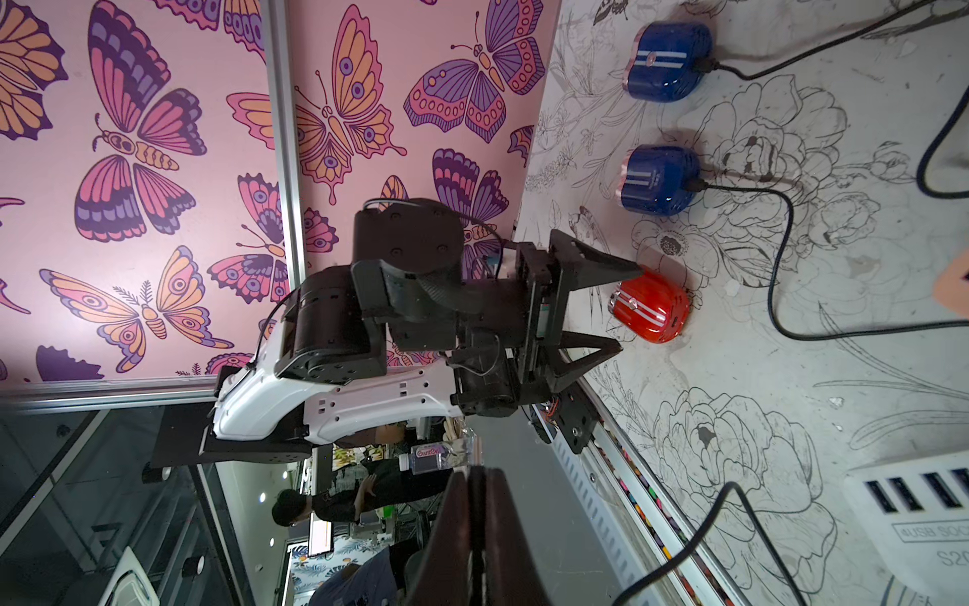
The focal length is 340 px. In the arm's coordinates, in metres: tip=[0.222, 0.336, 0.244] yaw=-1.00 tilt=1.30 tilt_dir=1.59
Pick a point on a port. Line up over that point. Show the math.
Port: pixel (873, 485)
Spot straight below the gripper: (935, 420)
Offset right in the picture ≈ -0.024 m
Offset up in the picture ≈ -0.039 m
Picture right, in the arm's axes = (cos(yaw), sin(yaw)) = (cos(-1.00), sin(-1.00)) = (0.540, -0.841)
Picture up, in the arm's axes = (-sin(yaw), cos(yaw)) = (0.841, 0.540)
Move = offset right × picture right + offset up × picture up = -0.024 × (0.540, -0.841) + (-0.039) × (0.841, 0.540) = (-0.046, -0.001) m
Target = tip + move = (0.222, 0.336) + (-0.046, -0.001) = (0.176, 0.335) m
Distance to move = √((-0.046)² + (-0.001)²) = 0.046 m
Lined up before moving (within 0.02 m)? 0.046 ≥ 0.02, so no
